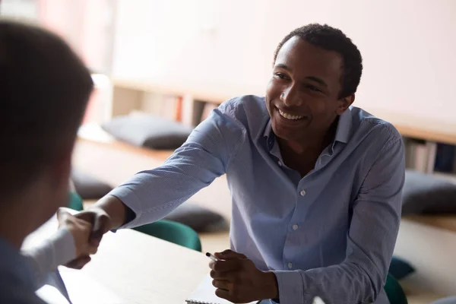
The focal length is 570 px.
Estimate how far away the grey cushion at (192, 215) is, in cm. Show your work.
Edges: (175, 209), (227, 230)
True size ~ 31.5 cm
Size in the image = sqrt((227 - 175)**2 + (230 - 209)**2) = 56 px
Distance from the camera = focal length * true size / size in the image = 570 * 31.5 / 56 = 320.6 cm
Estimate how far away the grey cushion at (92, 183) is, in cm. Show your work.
Edges: (72, 171), (111, 190)
True size ~ 27.4 cm
Size in the image = sqrt((111 - 72)**2 + (190 - 171)**2) = 43 px
Distance from the camera = focal length * true size / size in the image = 570 * 27.4 / 43 = 363.2 cm
